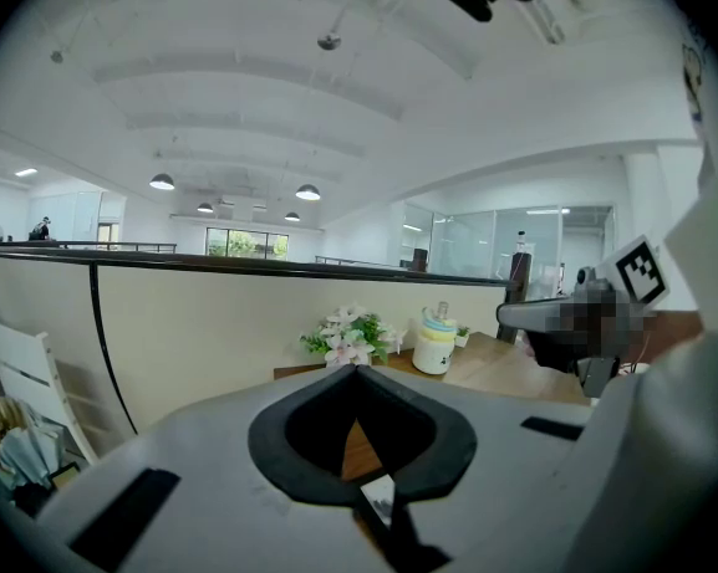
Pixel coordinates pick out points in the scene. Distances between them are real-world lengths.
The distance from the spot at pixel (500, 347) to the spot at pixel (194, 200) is 23.0 ft.
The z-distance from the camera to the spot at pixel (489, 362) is 2.0 ft.
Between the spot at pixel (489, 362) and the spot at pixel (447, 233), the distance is 13.9 ft.
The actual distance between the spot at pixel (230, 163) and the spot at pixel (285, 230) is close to 7.9 ft.
